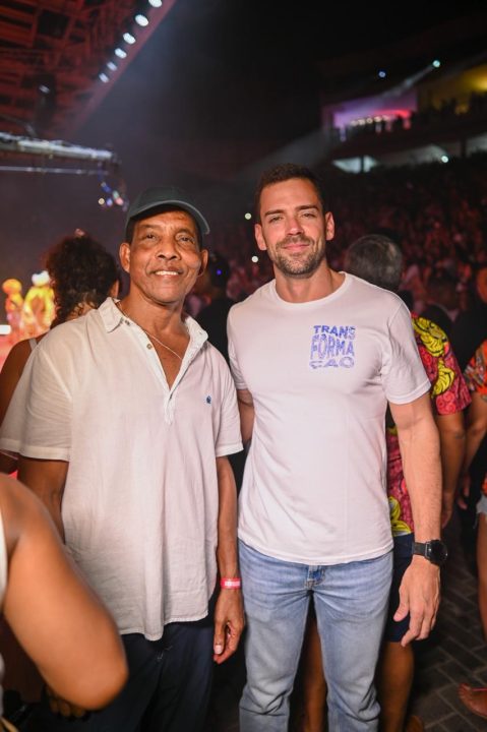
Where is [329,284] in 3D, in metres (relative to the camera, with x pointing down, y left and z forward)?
(-0.33, -0.35, 2.12)

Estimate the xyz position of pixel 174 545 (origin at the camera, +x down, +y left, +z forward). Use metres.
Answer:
(0.59, 0.23, 1.73)

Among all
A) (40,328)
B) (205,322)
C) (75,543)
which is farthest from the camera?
(40,328)

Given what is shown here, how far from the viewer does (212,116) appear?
818 inches

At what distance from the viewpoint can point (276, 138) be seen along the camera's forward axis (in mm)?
23984

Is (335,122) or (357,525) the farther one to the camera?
(335,122)

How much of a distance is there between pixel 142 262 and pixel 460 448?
1.73m

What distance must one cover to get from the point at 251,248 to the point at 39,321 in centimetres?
849

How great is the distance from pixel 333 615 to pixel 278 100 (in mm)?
24693

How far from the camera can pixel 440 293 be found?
555 cm

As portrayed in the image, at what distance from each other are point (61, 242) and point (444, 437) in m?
2.28

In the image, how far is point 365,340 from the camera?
6.46 ft

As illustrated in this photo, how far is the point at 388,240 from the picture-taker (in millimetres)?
2615

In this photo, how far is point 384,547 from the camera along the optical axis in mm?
2010

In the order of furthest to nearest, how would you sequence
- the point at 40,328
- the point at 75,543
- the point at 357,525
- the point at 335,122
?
the point at 335,122 → the point at 40,328 → the point at 357,525 → the point at 75,543

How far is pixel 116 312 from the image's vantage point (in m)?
1.81

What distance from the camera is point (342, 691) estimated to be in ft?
6.74

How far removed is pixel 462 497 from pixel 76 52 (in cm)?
856

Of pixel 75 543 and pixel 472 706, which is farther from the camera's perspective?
pixel 472 706

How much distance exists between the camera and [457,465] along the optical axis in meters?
2.59

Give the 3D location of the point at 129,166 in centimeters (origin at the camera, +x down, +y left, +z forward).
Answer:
(-672, 383, 1755)

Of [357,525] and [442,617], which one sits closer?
[357,525]

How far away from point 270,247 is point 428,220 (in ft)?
40.5
